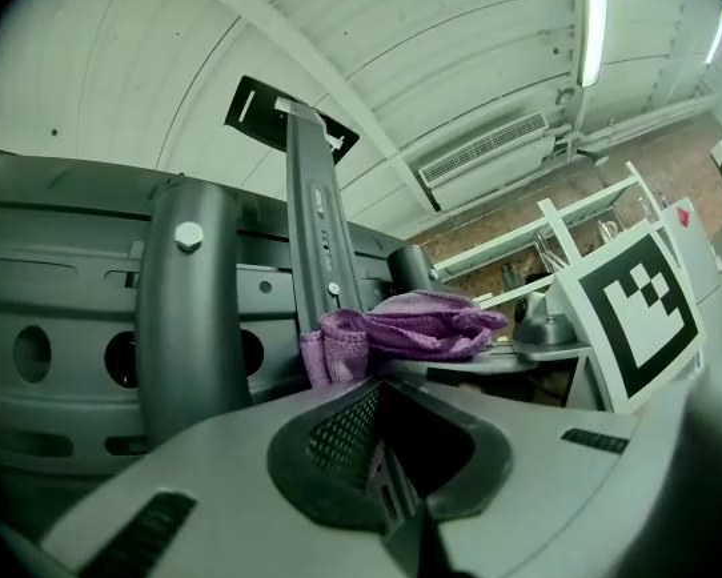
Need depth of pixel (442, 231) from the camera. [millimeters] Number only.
2238

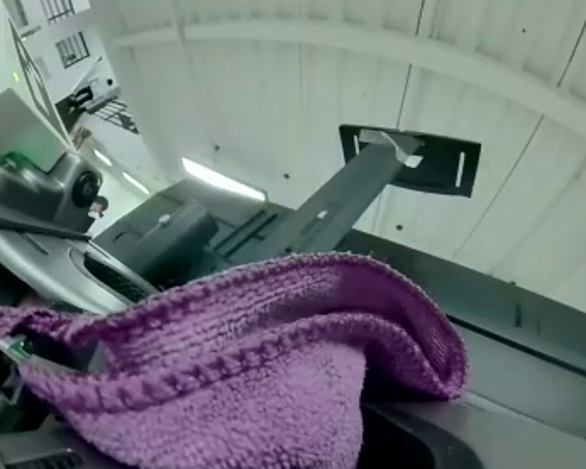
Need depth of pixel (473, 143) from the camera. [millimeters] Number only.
317

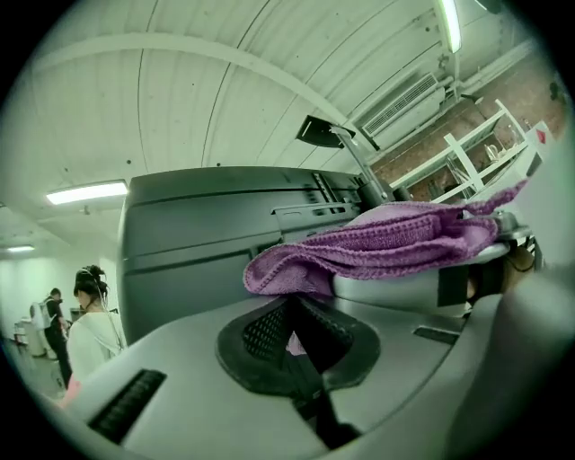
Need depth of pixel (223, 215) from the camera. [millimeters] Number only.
254

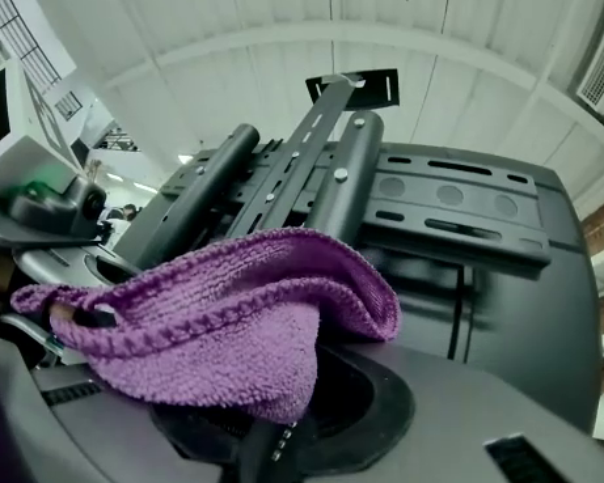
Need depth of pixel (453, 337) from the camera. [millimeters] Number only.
184

